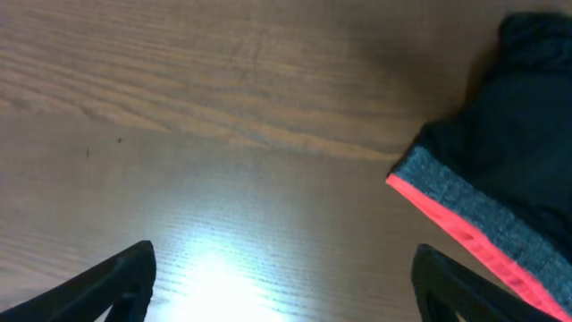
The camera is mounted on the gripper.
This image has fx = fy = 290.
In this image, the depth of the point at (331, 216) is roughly 29.7 cm.
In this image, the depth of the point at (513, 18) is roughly 28.1 cm.
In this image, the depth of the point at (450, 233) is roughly 28.8 cm.
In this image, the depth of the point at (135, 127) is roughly 30.9 cm.
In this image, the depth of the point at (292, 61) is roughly 30.0 cm.
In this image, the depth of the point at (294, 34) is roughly 30.0 cm.
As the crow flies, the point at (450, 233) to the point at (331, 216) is 11.9 cm.
